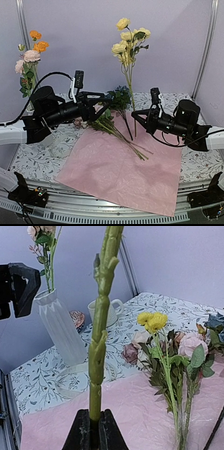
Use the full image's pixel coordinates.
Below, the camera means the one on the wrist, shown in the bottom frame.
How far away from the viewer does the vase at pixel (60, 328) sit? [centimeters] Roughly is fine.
Roughly 50 cm from the viewpoint.

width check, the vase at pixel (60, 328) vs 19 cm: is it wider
No.

